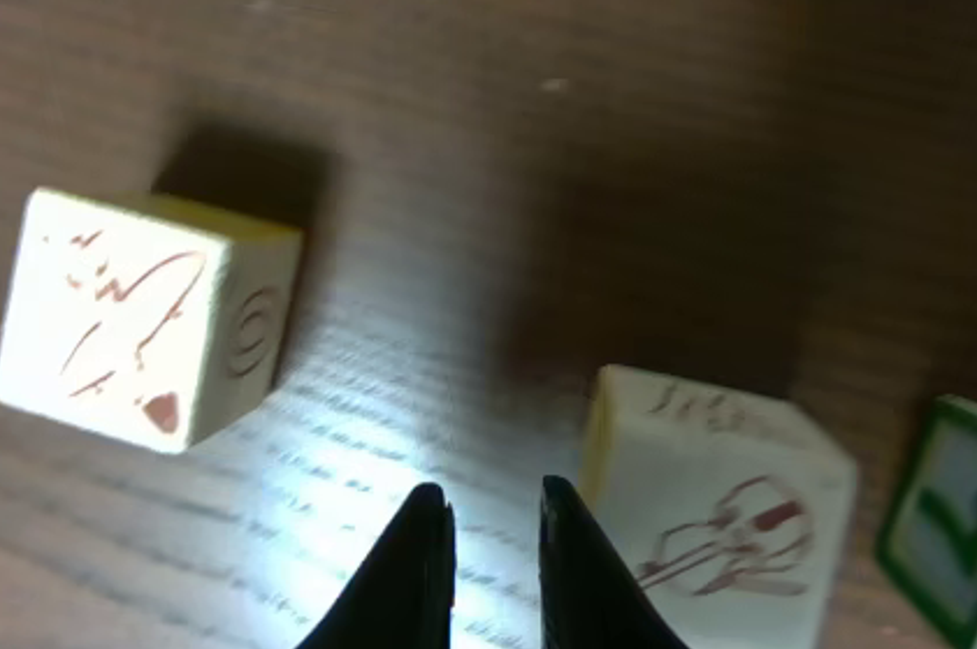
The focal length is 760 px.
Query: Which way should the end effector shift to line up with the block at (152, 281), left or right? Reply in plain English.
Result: My answer: left.
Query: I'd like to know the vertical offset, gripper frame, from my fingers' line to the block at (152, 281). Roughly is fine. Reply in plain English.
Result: Target offset 3 centimetres up.
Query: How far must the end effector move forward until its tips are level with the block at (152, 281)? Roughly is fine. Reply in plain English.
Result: About 2 centimetres, forward only.
